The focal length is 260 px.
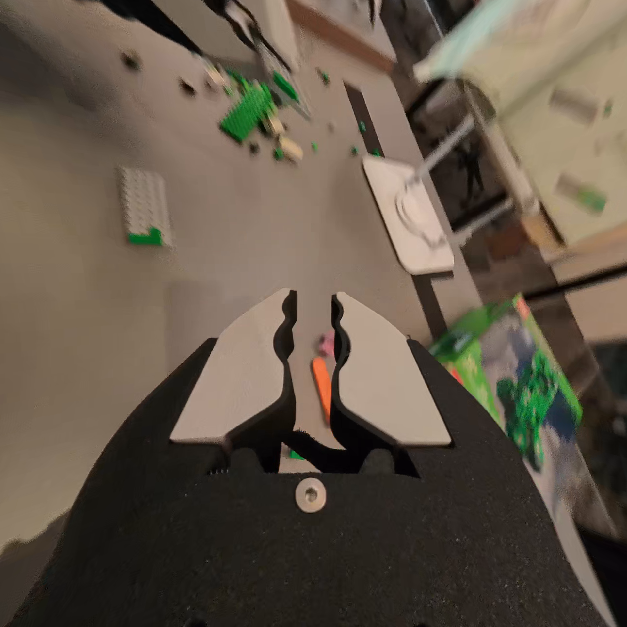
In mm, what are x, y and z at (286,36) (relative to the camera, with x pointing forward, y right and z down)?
(163, -16, -172)

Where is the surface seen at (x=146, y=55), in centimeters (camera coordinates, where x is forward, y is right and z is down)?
(29.9, -19.0, -29.4)

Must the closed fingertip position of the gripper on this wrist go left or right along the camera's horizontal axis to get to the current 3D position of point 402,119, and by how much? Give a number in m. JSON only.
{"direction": "right", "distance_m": 0.203}

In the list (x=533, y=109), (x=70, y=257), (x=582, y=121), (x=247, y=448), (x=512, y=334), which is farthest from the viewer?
(x=512, y=334)

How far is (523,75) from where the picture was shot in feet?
0.942

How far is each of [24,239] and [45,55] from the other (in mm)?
192

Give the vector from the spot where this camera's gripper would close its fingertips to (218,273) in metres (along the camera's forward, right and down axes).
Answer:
(0.122, -0.096, -0.031)

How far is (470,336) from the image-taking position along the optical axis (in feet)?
1.148

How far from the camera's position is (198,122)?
1.013 feet

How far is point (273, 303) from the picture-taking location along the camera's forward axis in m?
0.113

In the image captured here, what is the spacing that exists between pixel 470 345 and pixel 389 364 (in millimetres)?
286

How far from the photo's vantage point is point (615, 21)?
0.264 m

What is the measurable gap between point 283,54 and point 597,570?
118.9 centimetres

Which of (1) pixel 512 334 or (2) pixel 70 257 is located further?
(1) pixel 512 334

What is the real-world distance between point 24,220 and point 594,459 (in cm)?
327.5

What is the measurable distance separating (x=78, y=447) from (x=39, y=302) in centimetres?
10.6

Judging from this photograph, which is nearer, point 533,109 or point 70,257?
point 70,257

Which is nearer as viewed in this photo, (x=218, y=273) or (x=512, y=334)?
(x=218, y=273)

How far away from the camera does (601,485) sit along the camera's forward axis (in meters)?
1.987

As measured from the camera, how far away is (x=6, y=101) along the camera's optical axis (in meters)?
0.216

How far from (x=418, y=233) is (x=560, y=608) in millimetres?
493

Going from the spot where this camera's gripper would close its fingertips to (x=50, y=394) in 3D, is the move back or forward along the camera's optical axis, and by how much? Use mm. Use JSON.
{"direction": "forward", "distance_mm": 34}

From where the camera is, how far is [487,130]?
1.117 ft

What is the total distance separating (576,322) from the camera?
2852 mm

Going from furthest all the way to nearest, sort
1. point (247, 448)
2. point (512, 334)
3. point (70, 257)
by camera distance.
point (512, 334) → point (70, 257) → point (247, 448)

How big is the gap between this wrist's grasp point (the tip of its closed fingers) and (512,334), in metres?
0.376

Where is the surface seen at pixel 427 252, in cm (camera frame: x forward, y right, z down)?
(47.0, 20.4, -10.9)
